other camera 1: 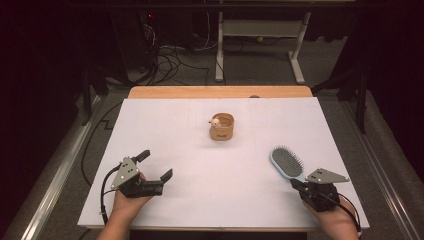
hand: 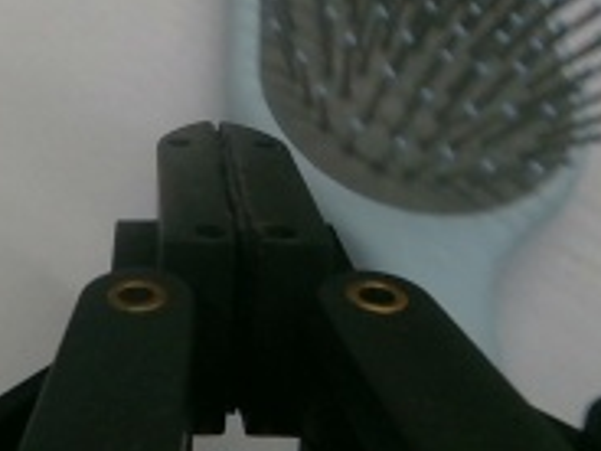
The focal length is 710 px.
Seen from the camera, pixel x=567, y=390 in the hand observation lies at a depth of 0.151 m.
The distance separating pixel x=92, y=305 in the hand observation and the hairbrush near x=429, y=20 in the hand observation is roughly 0.113 m.
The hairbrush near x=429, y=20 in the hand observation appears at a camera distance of 0.158 m.
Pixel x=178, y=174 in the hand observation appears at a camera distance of 0.095 m.
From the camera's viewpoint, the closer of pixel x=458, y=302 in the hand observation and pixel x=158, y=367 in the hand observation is pixel x=158, y=367 in the hand observation.
